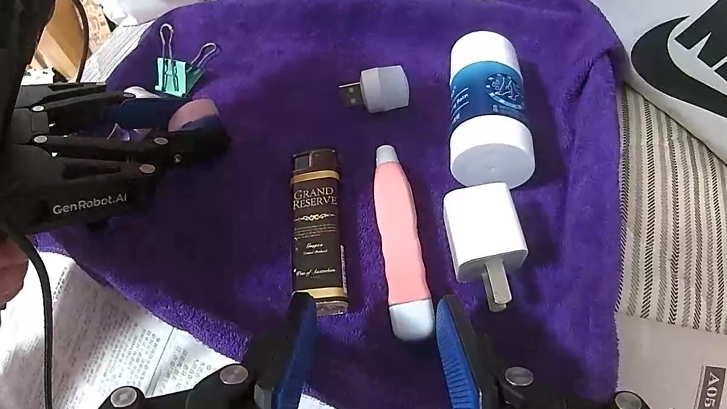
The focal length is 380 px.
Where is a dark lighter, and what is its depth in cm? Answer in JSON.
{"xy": [317, 227], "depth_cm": 15.6}
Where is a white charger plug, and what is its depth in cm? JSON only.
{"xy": [485, 232], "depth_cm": 12.6}
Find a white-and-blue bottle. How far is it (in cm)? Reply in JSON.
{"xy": [487, 104], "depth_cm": 14.3}
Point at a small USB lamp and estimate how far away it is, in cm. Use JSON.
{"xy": [378, 89], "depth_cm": 18.0}
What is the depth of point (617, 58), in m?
0.16
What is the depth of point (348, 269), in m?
0.16
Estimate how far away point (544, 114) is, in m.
0.17
